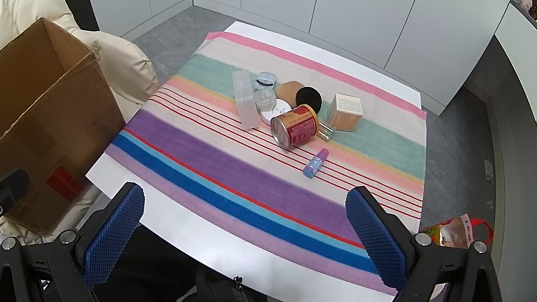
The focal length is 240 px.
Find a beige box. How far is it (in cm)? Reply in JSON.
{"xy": [346, 111], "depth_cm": 39.1}
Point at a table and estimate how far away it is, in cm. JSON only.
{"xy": [203, 234], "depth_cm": 30.9}
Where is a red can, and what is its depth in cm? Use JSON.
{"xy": [294, 126], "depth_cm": 36.7}
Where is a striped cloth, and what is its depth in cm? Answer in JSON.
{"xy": [242, 168], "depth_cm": 37.7}
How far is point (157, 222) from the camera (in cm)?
31.5
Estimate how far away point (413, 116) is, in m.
0.454
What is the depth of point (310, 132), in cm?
38.2
